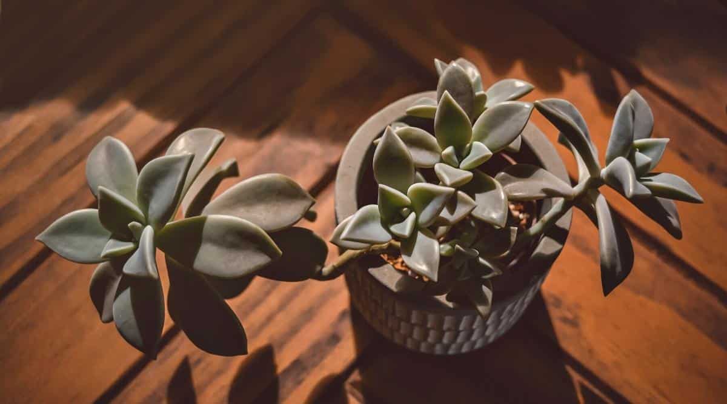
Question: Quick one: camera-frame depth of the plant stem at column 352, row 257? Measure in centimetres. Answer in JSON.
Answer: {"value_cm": 42}

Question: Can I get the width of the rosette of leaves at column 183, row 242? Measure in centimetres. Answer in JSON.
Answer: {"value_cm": 11}

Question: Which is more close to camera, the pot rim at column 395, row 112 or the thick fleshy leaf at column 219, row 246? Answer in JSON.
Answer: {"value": "thick fleshy leaf"}

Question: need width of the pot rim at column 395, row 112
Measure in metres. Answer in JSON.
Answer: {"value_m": 0.11}

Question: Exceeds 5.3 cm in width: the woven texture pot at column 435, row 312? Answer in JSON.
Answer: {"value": true}

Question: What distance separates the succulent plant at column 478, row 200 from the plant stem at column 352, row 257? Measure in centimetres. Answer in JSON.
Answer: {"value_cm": 6}

